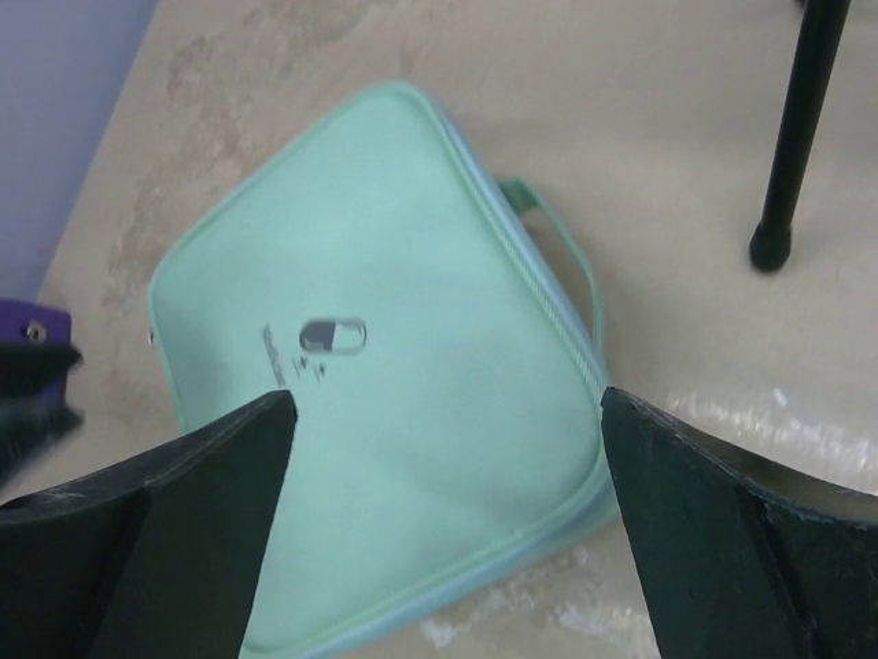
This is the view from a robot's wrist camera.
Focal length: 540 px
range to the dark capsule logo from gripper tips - 0.137 m.
